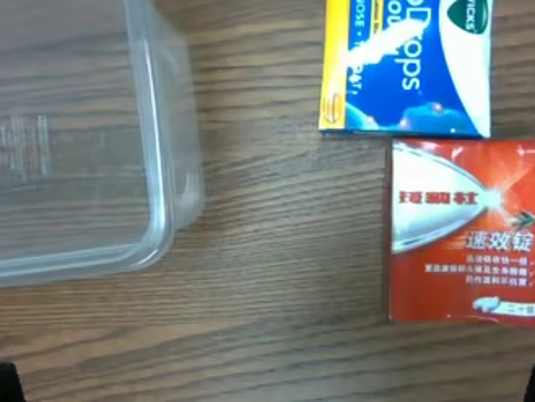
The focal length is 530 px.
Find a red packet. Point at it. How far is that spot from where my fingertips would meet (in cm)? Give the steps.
Where the fingertips would meet: at (264, 392), depth: about 9.5 cm
Red packet: at (467, 207), depth: about 24.8 cm
Forward = object depth - fingertip depth = 24.8 - 9.5 = 15.3 cm
Right of the fingertips: about 9.5 cm
Down from the fingertips: about -3.0 cm
Straight-line distance = sqrt(forward^2 + right^2 + down^2) = sqrt(15.3^2 + 9.5^2 + (-3.0)^2) = 18.3 cm
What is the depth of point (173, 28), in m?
0.298
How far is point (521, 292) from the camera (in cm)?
24.7
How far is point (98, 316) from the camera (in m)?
0.312
